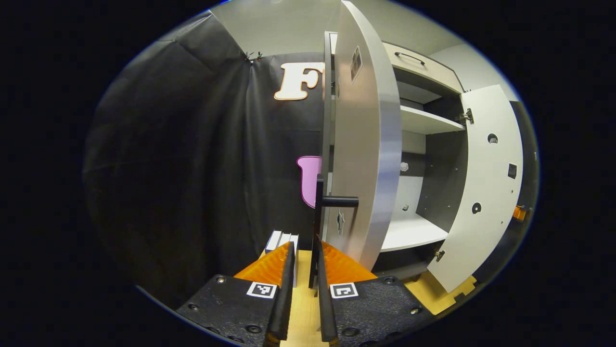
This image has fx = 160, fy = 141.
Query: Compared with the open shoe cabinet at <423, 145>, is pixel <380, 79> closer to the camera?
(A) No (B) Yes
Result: (B)
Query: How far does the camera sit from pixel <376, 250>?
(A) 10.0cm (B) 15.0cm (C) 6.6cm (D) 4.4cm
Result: (A)
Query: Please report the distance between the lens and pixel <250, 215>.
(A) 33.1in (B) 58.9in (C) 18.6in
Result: (A)
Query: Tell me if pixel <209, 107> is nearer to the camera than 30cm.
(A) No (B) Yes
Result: (A)
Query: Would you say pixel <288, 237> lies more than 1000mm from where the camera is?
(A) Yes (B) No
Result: (B)
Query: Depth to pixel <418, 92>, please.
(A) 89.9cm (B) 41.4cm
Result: (B)
